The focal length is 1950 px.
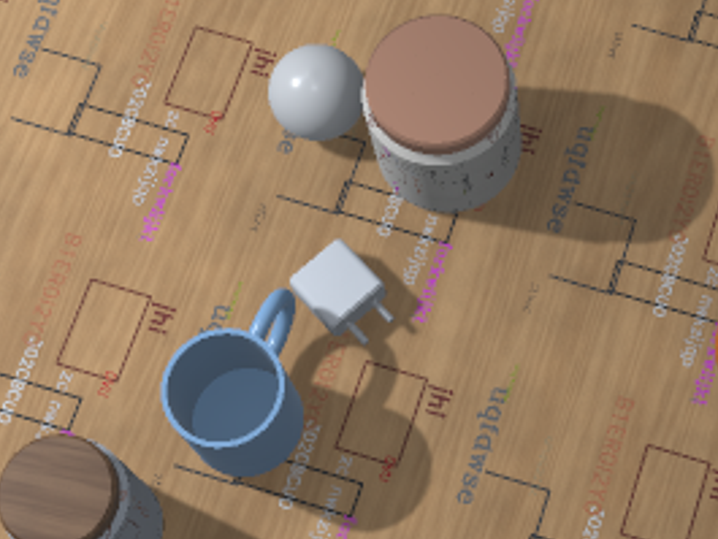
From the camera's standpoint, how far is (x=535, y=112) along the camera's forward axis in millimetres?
1167

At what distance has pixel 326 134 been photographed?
1143 mm

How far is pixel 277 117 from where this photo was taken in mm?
1148

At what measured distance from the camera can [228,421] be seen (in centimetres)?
112.6

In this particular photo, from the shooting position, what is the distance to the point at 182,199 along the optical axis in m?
1.174

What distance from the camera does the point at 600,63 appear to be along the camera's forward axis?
3.845 feet

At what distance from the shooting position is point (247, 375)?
44.60 inches
